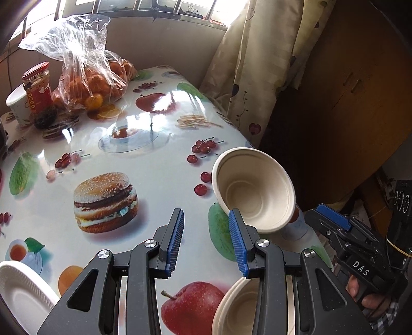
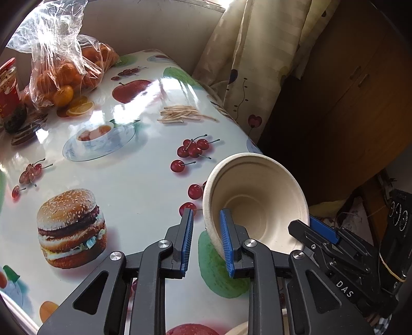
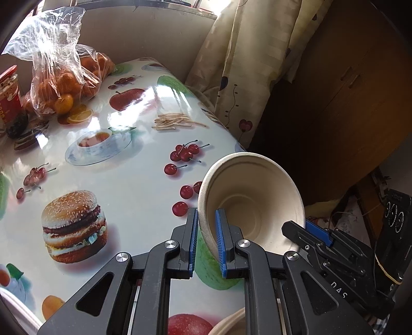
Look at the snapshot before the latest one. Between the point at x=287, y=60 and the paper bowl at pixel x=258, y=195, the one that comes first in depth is the paper bowl at pixel x=258, y=195.
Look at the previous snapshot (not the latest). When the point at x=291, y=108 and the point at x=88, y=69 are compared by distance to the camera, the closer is the point at x=88, y=69.
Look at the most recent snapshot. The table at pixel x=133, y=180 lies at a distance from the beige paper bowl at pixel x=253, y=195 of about 15.5 centimetres.
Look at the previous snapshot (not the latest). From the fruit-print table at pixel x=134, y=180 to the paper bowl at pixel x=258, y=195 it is 15.3 centimetres.
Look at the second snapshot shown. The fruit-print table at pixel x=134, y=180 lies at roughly 17.0 centimetres from the camera.
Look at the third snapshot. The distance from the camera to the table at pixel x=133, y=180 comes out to 19.0 centimetres.
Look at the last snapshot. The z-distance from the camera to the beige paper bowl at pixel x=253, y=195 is 19.3 centimetres.
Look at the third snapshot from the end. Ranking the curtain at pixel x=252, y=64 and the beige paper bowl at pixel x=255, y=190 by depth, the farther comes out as the curtain.
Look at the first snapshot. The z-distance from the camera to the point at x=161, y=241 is 8.1 centimetres.
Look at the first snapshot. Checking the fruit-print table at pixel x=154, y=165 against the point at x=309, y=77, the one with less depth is the fruit-print table at pixel x=154, y=165.
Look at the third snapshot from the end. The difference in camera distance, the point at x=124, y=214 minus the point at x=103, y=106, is -9.6 centimetres.
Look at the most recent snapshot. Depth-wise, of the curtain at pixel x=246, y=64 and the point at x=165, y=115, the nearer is the point at x=165, y=115.
